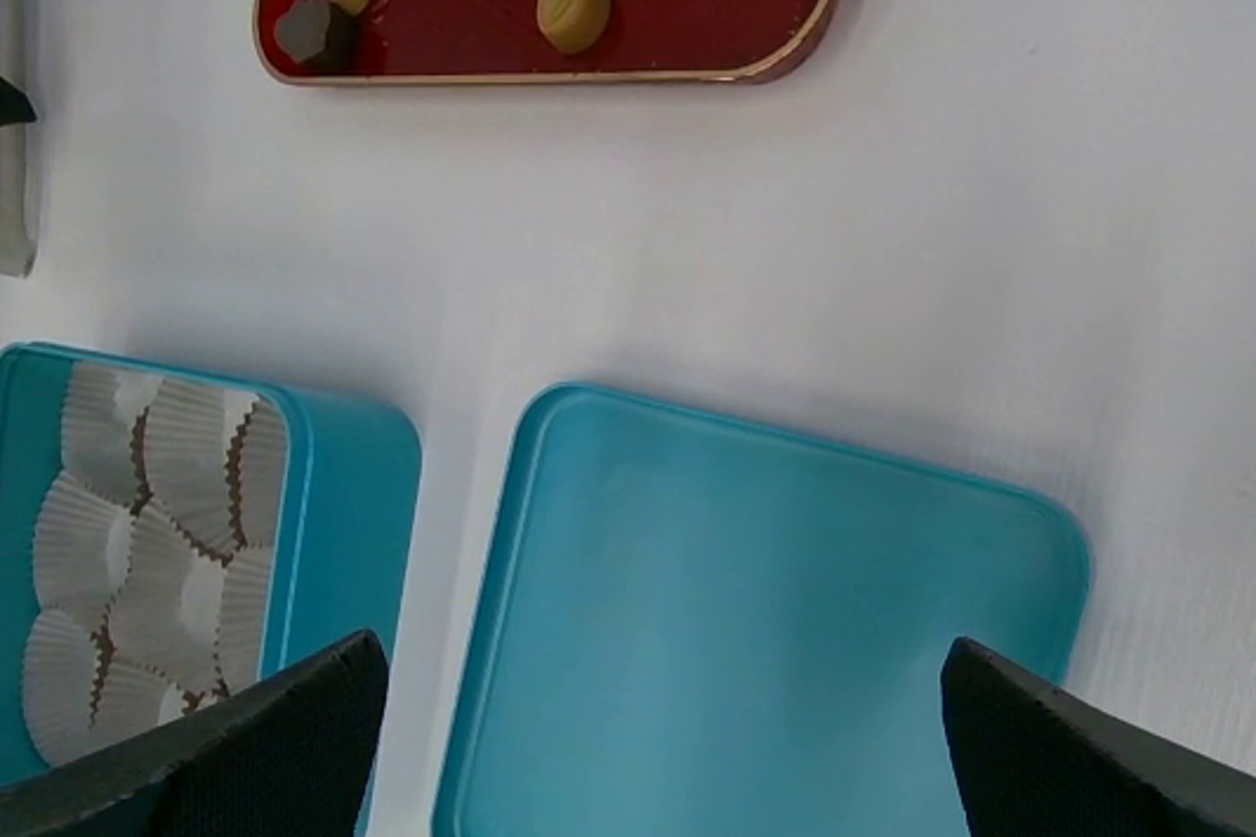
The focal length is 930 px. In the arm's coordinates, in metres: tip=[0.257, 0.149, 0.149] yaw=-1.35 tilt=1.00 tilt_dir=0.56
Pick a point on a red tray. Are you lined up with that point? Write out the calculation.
Red tray: at (425, 29)
Going straight down, the gripper lands at: (879, 624)
Offset right in the picture ~ -0.167 m
Offset up in the picture ~ 0.217 m
Picture right, in the arm's axes = (cos(yaw), sin(yaw)) = (cos(-1.35), sin(-1.35)) = (0.219, -0.976)
Picture up, in the arm's axes = (-sin(yaw), cos(yaw)) = (0.976, 0.219)
Move = offset right * picture right + offset up * picture up = -0.167 * (0.219, -0.976) + 0.217 * (0.976, 0.219) = (0.175, 0.211) m
Goal = tip + move = (0.257, 0.149) + (0.175, 0.211) = (0.432, 0.360) m
Length of the move = sqrt(0.175**2 + 0.211**2) = 0.274 m
Lined up (within 0.02 m)? 0.274 >= 0.02, so no
